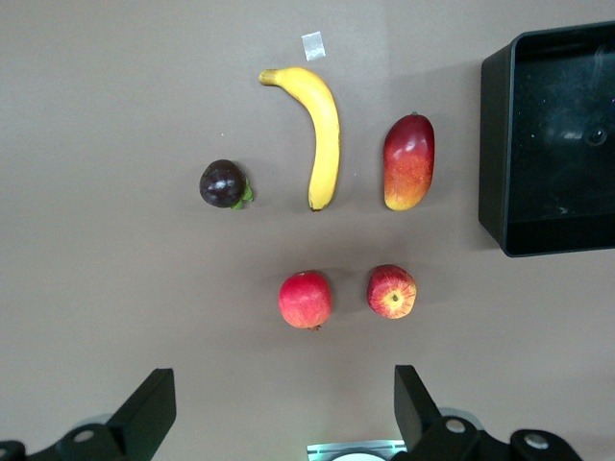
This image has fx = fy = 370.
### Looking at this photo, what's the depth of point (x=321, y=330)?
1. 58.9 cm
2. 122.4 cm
1

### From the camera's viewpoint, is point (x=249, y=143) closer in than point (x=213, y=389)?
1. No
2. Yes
2

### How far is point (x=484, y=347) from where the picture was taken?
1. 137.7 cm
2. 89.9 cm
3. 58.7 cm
3

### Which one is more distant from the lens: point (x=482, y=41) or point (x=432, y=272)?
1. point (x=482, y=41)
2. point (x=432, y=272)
2

